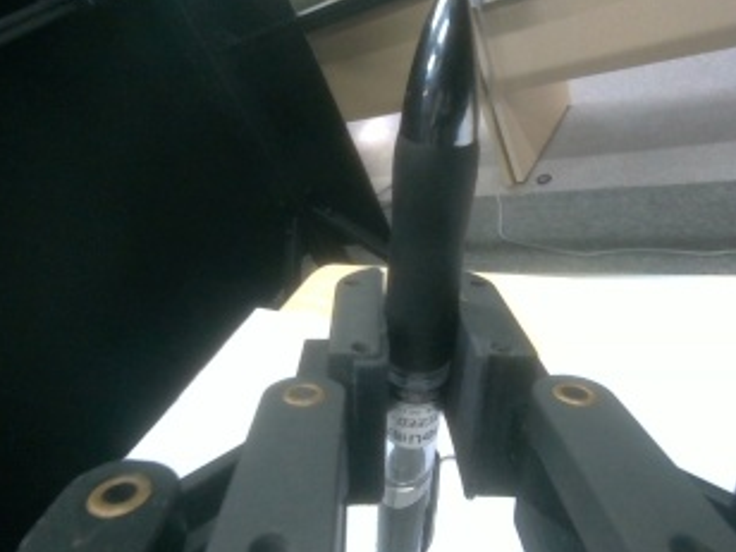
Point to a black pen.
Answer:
[433,189]

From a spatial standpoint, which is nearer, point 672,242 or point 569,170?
point 672,242

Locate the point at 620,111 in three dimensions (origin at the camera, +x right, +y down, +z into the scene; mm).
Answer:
(939, -615, 1931)

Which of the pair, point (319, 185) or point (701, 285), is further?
point (319, 185)

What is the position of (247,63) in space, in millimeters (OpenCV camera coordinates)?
(-288, -508, 1234)

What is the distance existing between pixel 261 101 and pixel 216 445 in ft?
3.47

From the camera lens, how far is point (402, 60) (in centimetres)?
163.7

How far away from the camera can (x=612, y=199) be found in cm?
155.8

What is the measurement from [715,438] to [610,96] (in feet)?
6.90

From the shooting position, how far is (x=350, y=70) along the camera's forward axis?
1763 mm

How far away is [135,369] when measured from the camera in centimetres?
117.5

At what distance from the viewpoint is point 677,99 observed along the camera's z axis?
183.7 centimetres

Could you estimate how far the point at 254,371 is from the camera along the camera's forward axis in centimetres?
46.6

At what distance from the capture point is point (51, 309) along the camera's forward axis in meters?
1.05

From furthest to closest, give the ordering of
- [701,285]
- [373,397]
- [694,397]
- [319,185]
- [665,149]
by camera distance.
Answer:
[665,149], [319,185], [701,285], [694,397], [373,397]

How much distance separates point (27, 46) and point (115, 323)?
588 millimetres

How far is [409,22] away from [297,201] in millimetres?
627

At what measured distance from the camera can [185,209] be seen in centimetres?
125.9
